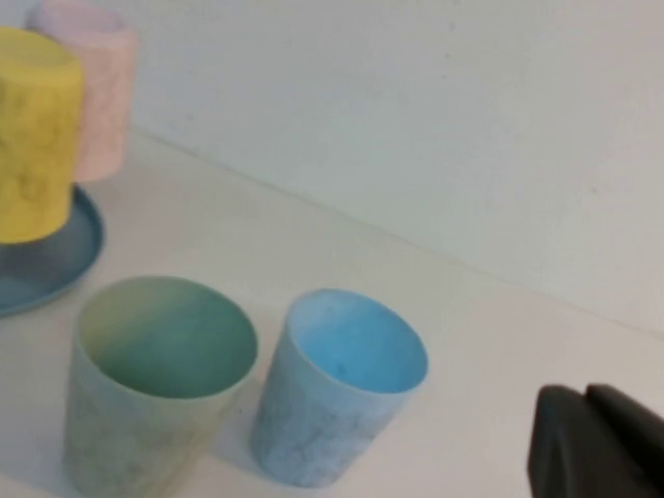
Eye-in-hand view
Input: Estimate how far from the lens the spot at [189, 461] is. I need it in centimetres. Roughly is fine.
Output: 28 cm
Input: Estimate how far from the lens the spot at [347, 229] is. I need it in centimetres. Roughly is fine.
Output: 61 cm
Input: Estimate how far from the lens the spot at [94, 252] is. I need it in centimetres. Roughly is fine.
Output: 43 cm
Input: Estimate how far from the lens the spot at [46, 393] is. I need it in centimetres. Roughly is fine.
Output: 33 cm
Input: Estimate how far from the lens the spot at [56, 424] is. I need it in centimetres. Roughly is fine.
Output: 32 cm
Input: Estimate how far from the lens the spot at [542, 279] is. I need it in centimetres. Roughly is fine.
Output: 66 cm
